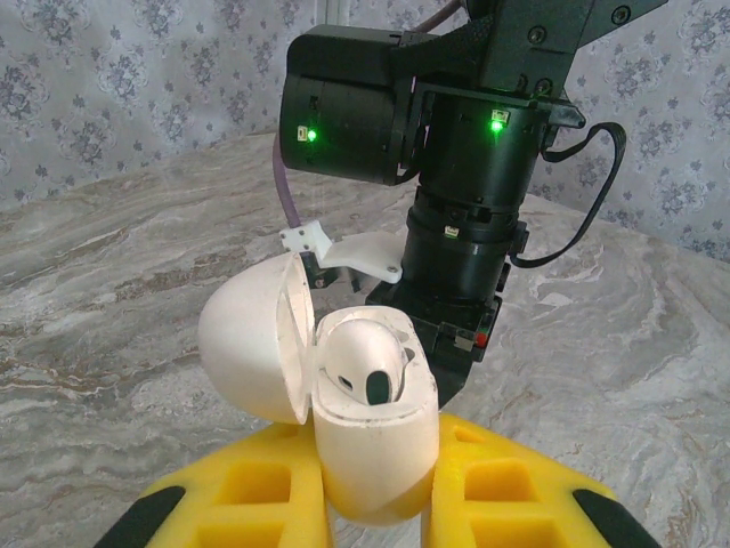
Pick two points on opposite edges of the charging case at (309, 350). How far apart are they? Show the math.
Actual size: about 4.5 cm
Edges: (235, 275), (432, 474)
Apparent size = sqrt((432 - 235)^2 + (474 - 275)^2) = 280 px
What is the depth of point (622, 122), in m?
0.60
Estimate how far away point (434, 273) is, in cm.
24.2
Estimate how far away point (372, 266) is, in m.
0.26
